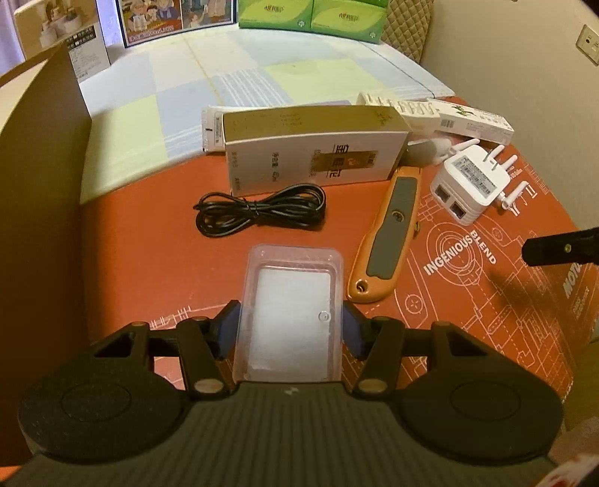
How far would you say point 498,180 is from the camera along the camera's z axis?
216 millimetres

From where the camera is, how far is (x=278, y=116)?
0.187 metres

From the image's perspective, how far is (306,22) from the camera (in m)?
0.394

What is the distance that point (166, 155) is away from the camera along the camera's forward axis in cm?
23.5

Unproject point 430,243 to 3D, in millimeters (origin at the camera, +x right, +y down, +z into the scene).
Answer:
(114, 4, 211)

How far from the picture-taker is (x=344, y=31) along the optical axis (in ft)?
1.320

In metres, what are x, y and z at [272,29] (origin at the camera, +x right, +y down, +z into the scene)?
(-0.036, -0.387, 0.411)

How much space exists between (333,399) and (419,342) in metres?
0.048

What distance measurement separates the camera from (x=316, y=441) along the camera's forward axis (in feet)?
0.143

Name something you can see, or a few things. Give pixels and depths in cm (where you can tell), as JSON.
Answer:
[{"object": "white antenna router", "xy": [469, 184], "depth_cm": 20.6}, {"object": "brown cardboard wall", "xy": [40, 168]}, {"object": "coiled black cable", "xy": [261, 209]}, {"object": "clear plastic box", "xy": [290, 299]}, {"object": "orange utility knife", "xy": [385, 244], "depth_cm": 18.4}, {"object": "red printed cardboard", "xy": [149, 262], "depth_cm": 18.3}]

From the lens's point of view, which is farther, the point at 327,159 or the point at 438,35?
the point at 438,35

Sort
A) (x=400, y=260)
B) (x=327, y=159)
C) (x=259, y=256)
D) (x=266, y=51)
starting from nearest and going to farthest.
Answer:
(x=259, y=256)
(x=400, y=260)
(x=327, y=159)
(x=266, y=51)

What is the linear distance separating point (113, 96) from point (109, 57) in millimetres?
182

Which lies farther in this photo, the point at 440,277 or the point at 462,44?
the point at 462,44

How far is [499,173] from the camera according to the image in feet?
0.726

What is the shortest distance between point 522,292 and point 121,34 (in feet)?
2.361

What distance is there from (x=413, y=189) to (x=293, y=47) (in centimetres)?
32.2

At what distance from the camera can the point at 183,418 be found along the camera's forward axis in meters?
0.048
